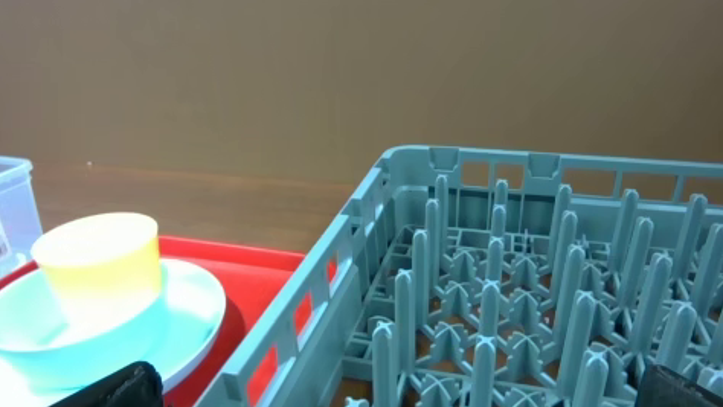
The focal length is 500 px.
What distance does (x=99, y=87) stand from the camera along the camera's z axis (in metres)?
0.711

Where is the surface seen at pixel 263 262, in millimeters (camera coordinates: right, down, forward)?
(-93, 57, 481)

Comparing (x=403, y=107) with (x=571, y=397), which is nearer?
(x=571, y=397)

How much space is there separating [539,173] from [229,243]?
324 mm

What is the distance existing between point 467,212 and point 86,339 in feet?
1.101

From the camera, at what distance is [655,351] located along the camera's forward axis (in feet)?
1.078

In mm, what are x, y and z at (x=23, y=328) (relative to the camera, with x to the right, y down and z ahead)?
(-237, 88, 364)

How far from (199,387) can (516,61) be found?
1.476 ft

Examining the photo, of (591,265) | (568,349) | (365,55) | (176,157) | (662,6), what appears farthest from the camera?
(176,157)

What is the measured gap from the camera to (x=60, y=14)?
2.227ft

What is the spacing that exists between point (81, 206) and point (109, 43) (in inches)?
8.64

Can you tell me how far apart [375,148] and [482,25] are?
197mm

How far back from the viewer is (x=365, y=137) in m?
0.633

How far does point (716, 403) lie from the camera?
71 mm

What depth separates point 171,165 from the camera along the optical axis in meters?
0.734

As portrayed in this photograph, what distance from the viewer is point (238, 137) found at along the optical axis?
0.684m

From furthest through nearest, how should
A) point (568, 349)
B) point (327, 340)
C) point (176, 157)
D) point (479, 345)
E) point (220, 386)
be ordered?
point (176, 157)
point (327, 340)
point (568, 349)
point (479, 345)
point (220, 386)

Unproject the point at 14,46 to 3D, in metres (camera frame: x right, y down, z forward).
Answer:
(-0.479, -0.218, 0.720)

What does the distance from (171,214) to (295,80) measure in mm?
221

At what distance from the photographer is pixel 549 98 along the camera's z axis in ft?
1.807

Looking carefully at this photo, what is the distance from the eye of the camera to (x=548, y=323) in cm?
37.5

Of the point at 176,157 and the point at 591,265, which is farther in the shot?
the point at 176,157
